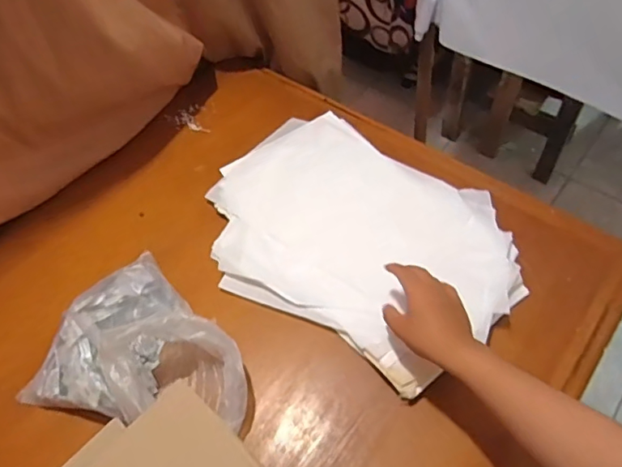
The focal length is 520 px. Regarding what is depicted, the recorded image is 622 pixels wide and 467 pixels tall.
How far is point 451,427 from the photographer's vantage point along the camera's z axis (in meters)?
0.579

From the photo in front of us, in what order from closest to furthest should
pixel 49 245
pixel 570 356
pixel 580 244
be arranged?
pixel 570 356 < pixel 580 244 < pixel 49 245

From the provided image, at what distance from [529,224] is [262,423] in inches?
17.43

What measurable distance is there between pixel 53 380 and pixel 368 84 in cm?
167.5

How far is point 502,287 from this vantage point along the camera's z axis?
2.082 feet

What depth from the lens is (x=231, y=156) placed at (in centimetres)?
82.4

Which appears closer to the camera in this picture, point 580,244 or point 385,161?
point 580,244

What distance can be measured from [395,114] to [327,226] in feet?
4.586

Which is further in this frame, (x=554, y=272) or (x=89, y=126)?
(x=89, y=126)

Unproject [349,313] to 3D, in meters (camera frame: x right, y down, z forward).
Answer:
(0.049, 0.101, 0.652)

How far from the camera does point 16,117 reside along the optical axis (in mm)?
696

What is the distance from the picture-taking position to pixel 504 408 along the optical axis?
44.8 centimetres

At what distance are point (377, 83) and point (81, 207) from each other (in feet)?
4.701

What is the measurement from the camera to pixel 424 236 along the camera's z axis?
70.8 cm

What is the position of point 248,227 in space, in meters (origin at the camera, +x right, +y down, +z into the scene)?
(-0.089, -0.009, 0.732)

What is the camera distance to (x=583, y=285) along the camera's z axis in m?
0.662

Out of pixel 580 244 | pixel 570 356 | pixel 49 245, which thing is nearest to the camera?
pixel 570 356

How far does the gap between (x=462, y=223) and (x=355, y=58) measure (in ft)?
4.680

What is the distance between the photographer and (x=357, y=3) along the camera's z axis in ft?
6.001

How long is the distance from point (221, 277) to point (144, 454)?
25.1 centimetres

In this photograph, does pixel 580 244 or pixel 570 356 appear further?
pixel 580 244

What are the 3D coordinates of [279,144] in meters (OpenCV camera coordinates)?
(-0.051, -0.143, 0.830)

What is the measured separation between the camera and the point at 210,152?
2.737 feet
